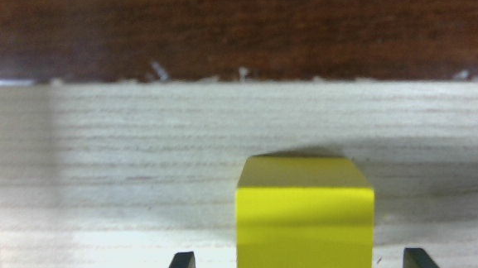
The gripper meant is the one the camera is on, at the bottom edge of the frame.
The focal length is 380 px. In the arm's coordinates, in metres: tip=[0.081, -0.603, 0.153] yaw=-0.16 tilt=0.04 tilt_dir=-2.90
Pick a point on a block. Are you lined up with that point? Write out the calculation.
Block: pixel (304, 209)
Where the gripper would land: (297, 261)
Error right in the picture ≈ 0.001 m
Error up in the picture ≈ 0.030 m
Picture right, in the arm's axes = (cos(yaw), sin(yaw)) = (cos(-0.16), sin(-0.16)) = (0.987, -0.159)
Picture up, in the arm's axes = (-sin(yaw), cos(yaw)) = (0.159, 0.987)
Move = error right · picture right + error up · picture up = 0.001 · (0.987, -0.159) + 0.030 · (0.159, 0.987) = (0.006, 0.029) m
Target = tip + move = (0.081, -0.603) + (0.006, 0.029) = (0.087, -0.574) m
Distance to move = √(0.006² + 0.029²) = 0.030 m
Lined up (within 0.02 m)? 0.030 ≥ 0.02, so no
